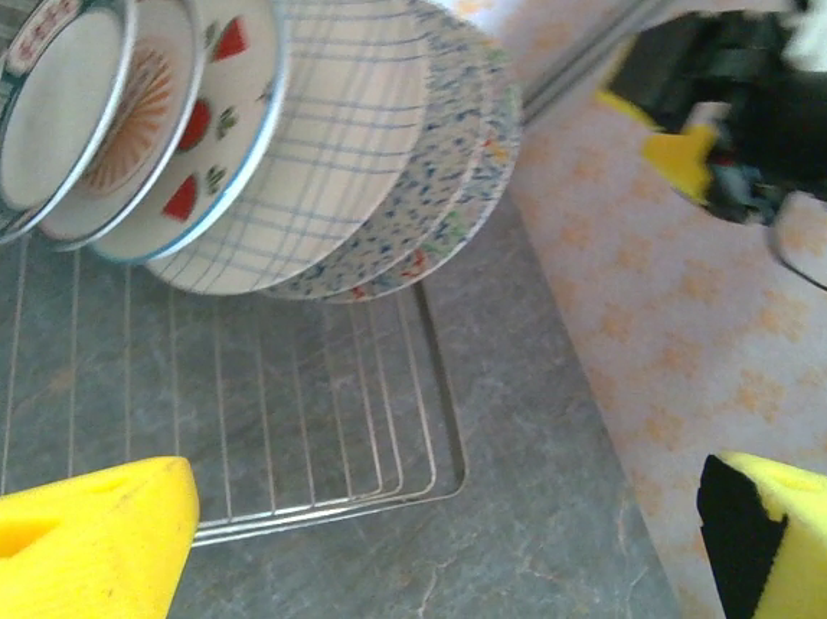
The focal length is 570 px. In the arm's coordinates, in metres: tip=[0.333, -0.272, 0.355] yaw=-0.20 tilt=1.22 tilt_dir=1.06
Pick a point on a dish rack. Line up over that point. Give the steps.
Dish rack: at (345, 432)
Spot straight below the gripper: below the picture
Gap right in the picture ≈ 0.161 m
Gap up in the picture ≈ 0.152 m
Picture right, in the arm's axes = (cos(yaw), sin(yaw)) = (cos(-0.20), sin(-0.20)) = (0.980, -0.199)
Picture up, in the arm's axes = (-sin(yaw), cos(yaw)) = (0.199, 0.980)
Move = gap right * picture right + gap up * picture up = 0.161 * (0.980, -0.199) + 0.152 * (0.199, 0.980) = (0.188, 0.117) m
New position = tip + move = (0.333, -0.272) + (0.188, 0.117) = (0.521, -0.155) m
Distance to move = sqrt(0.188^2 + 0.117^2) = 0.221 m
Already lined up (within 0.02 m)? 0.221 >= 0.02, so no
